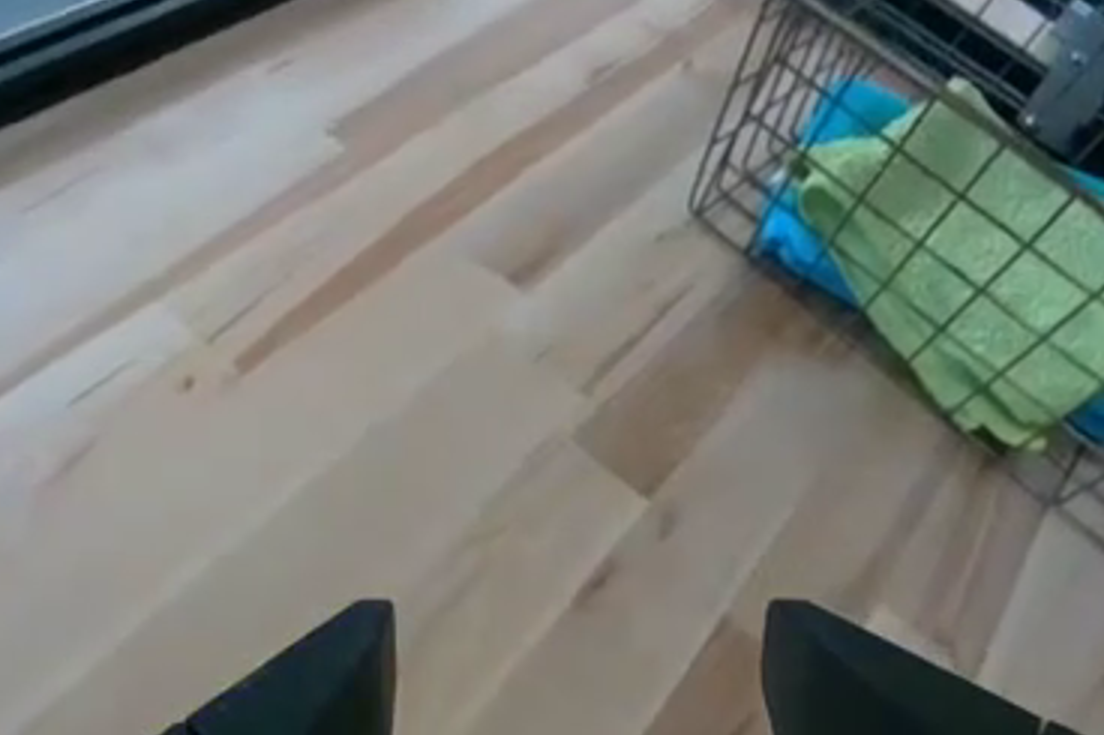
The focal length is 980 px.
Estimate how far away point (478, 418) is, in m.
0.346
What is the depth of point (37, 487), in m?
0.288
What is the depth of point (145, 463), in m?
0.301
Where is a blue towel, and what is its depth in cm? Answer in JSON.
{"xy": [787, 235], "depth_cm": 43.0}
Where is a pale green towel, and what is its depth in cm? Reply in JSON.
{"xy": [874, 202], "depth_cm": 40.5}
